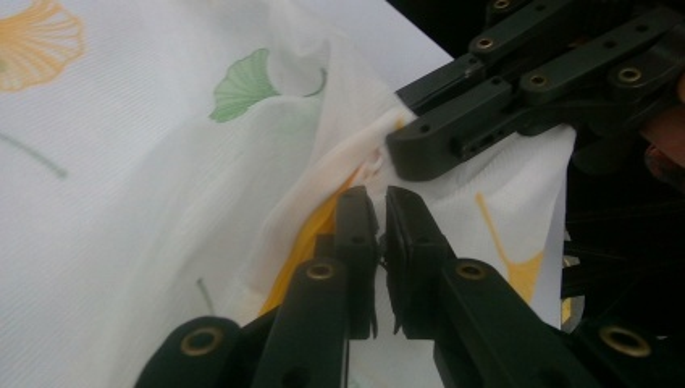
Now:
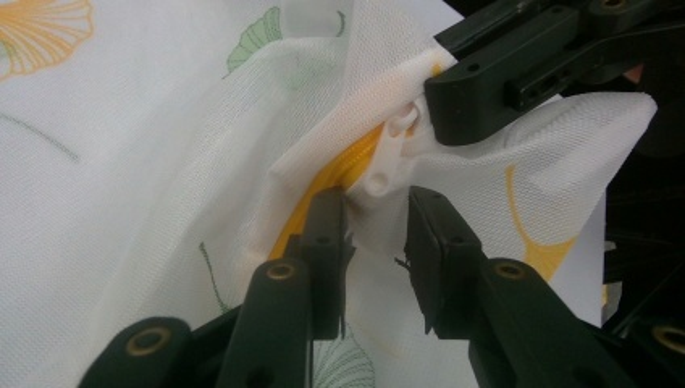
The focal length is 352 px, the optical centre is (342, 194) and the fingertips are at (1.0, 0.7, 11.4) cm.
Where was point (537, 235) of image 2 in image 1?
[511, 252]
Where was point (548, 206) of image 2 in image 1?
[514, 225]
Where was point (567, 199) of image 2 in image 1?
[525, 218]
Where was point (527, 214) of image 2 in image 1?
[495, 232]
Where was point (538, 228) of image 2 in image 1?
[510, 246]
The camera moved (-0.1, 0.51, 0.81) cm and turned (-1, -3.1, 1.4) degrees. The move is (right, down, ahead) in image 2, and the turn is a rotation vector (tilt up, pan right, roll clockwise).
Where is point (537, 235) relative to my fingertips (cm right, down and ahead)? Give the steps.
Match in image 1: (511, 252)
Lens distortion: small
With the camera's turn undone = (511, 252) rotated by (1, 3.1, -1.4) degrees = (536, 243)
Parallax in y = 243 − 235 = 8 px, too small to triangulate
Depth by eye ≈ 11.6 cm
Right of the camera = (x − centre x) × depth / focal length = (537 − 342) × 11.6 / 352 = 6.4 cm
Down from the camera = (y − centre y) × depth / focal length = (235 − 194) × 11.6 / 352 = 1.4 cm
Offset = (right, down, depth) − fingertips = (6.4, 1.4, 11.6) − (1.0, 0.7, 11.4) = (5.4, 0.7, 0.2) cm
If I closed now, would that point be between the fingertips? no
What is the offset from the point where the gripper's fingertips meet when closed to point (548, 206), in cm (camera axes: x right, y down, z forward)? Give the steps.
Match in image 1: (514, 225)
Lens distortion: small
With the camera's turn undone = (514, 225) rotated by (1, 3.1, -1.4) degrees = (539, 215)
Parallax in x = 539 − 548 = -9 px, too small to triangulate
Depth by eye ≈ 12.9 cm
Right of the camera = (x − centre x) × depth / focal length = (548 − 342) × 12.9 / 352 = 7.5 cm
Down from the camera = (y − centre y) × depth / focal length = (206 − 194) × 12.9 / 352 = 0.4 cm
Offset = (right, down, depth) − fingertips = (7.5, 0.4, 12.9) − (1.0, 0.7, 11.4) = (6.5, -0.3, 1.5) cm
If I closed now, would that point be between the fingertips? no
